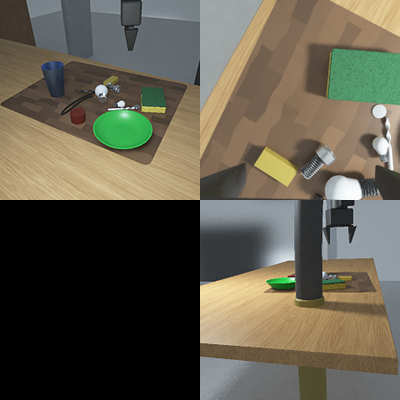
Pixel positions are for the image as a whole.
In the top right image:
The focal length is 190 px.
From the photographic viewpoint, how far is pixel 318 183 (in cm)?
30.5

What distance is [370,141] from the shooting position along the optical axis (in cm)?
29.6

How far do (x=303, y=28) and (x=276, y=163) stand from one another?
8.07 inches

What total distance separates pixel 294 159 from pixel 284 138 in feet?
0.12

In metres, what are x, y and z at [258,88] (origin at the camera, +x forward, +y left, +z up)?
(0.300, 0.063, 0.017)

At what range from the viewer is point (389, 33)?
0.28 m

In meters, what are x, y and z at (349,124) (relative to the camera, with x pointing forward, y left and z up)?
(0.296, -0.076, -0.037)

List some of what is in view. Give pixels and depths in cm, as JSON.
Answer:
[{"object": "bulb", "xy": [350, 188], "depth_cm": 26.7}, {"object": "bolt", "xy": [318, 160], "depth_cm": 27.9}, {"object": "sponge", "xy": [368, 76], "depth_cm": 26.3}, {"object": "coin", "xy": [379, 111], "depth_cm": 29.0}, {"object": "block", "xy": [276, 166], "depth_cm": 29.1}]

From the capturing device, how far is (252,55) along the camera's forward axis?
0.30 metres

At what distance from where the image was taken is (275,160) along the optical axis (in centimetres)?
29.1

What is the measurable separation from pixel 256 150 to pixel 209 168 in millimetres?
81

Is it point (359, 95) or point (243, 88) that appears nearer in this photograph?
point (359, 95)

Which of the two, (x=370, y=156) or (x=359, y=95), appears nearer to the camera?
(x=359, y=95)

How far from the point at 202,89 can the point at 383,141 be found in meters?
1.05

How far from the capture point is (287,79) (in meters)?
0.30

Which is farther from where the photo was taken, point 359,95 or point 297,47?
point 297,47

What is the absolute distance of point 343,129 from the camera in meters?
0.30

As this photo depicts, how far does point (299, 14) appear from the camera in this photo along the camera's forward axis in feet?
0.95
